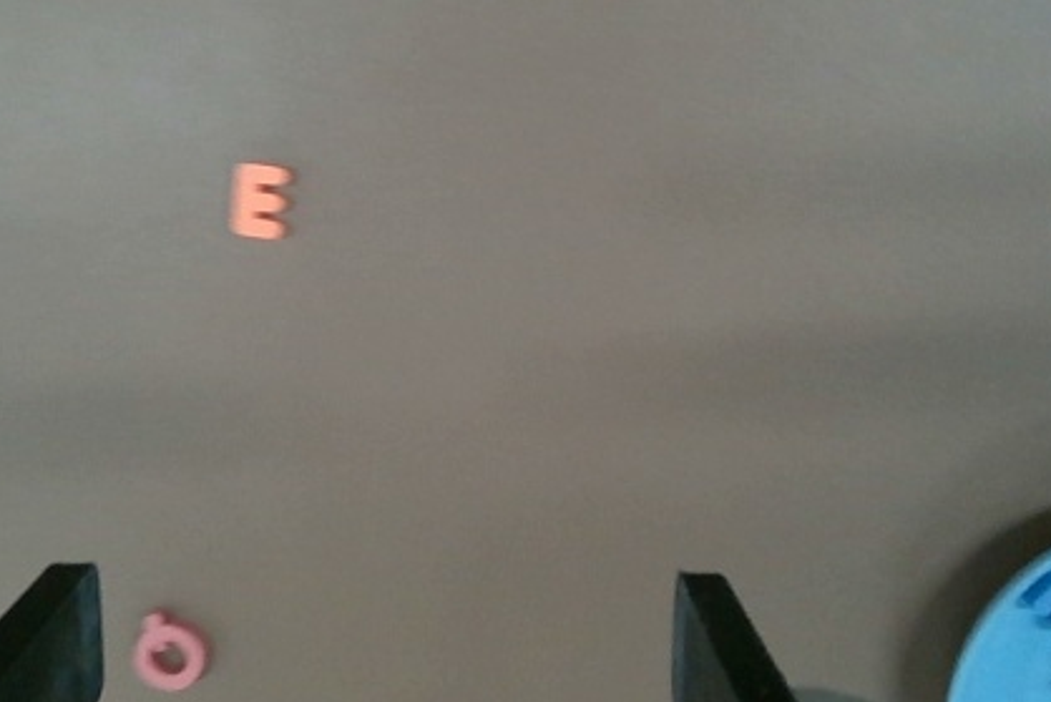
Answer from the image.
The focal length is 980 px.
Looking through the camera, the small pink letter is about 0.46 metres away.
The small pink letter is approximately 0.03 metres in width.
